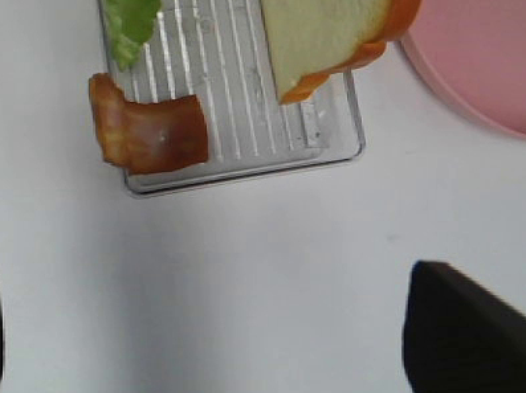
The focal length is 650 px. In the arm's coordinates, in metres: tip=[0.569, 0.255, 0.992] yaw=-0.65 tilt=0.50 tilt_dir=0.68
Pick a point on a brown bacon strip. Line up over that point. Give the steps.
Brown bacon strip: at (143, 138)
Going straight down, the gripper lands at: (132, 247)
Error right in the image ≈ 0.004 m
Error up in the image ≈ 0.063 m
Image right, in the arm's axes = (cos(yaw), sin(yaw)) = (cos(-0.65), sin(-0.65)) = (0.796, -0.605)
Image up, in the arm's axes = (-sin(yaw), cos(yaw)) = (0.605, 0.796)
Move = error right * image right + error up * image up = 0.004 * (0.796, -0.605) + 0.063 * (0.605, 0.796) = (0.041, 0.048) m
Target = tip + move = (0.569, 0.255) + (0.041, 0.048) = (0.610, 0.303) m
Length of the move = sqrt(0.041^2 + 0.048^2) = 0.063 m
Lined up before the move (within 0.02 m)? 0.063 >= 0.02, so no
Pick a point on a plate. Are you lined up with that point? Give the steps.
Plate: at (517, 36)
Going straight down, the gripper lands at: (132, 247)
Error right in the image ≈ 0.247 m
Error up in the image ≈ 0.138 m
Image right, in the arm's axes = (cos(yaw), sin(yaw)) = (cos(-0.65), sin(-0.65)) = (0.796, -0.605)
Image up, in the arm's axes = (-sin(yaw), cos(yaw)) = (0.605, 0.796)
Move = error right * image right + error up * image up = 0.247 * (0.796, -0.605) + 0.138 * (0.605, 0.796) = (0.280, -0.040) m
Target = tip + move = (0.569, 0.255) + (0.280, -0.040) = (0.849, 0.215) m
Length of the move = sqrt(0.280^2 + (-0.040)^2) = 0.283 m
Lined up (within 0.02 m)? 0.283 >= 0.02, so no
